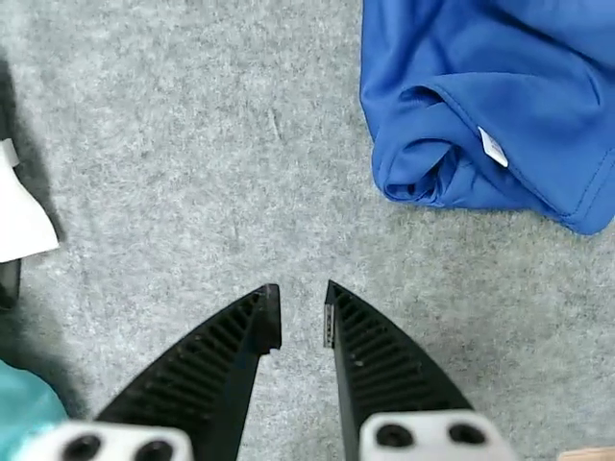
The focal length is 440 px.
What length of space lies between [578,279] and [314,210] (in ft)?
0.540

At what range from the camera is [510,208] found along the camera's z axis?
0.820 feet

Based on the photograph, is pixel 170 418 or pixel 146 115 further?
pixel 146 115

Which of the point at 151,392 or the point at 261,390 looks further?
the point at 261,390

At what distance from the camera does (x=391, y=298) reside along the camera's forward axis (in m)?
0.265

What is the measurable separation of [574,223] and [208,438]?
0.243 m

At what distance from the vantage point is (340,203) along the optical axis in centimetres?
25.5

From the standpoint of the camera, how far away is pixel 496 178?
0.233 m

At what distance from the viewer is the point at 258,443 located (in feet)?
0.922

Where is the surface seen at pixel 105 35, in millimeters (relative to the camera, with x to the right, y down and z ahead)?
(-104, -104, 240)

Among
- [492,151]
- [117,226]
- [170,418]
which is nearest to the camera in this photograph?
[170,418]

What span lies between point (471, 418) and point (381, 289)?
0.189 m

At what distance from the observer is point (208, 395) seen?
0.087 m

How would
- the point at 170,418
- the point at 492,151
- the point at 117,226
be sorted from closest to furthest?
the point at 170,418 < the point at 492,151 < the point at 117,226

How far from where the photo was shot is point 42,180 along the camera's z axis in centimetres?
25.1

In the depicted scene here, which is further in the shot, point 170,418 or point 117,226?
point 117,226

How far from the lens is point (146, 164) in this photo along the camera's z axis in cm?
25.0

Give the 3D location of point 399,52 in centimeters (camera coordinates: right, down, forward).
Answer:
(5.3, -8.9, 22.4)

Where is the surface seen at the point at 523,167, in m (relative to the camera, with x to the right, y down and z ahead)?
(0.118, -0.030, 0.228)

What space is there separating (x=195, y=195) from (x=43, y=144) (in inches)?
3.50

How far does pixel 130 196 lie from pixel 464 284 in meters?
0.204

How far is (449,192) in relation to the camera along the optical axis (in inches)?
9.04

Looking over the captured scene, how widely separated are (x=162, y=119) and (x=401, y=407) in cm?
21.2
